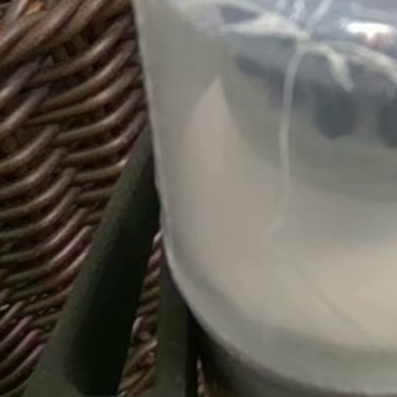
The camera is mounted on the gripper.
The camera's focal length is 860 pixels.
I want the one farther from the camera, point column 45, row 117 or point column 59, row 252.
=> point column 59, row 252
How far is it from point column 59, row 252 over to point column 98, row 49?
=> roughly 4.8 cm
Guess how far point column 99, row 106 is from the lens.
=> roughly 16.3 cm
